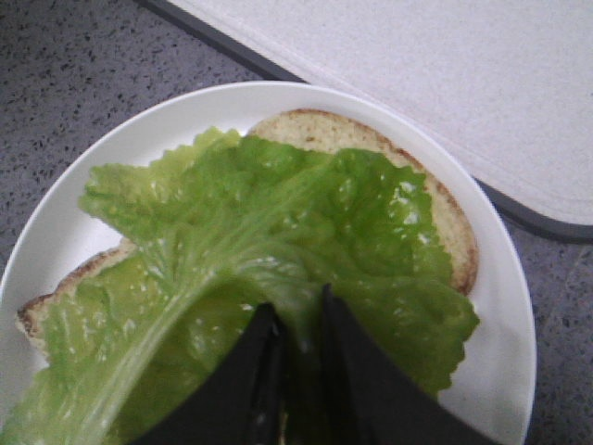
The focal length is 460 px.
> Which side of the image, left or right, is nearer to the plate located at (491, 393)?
right
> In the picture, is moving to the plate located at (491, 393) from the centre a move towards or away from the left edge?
away from
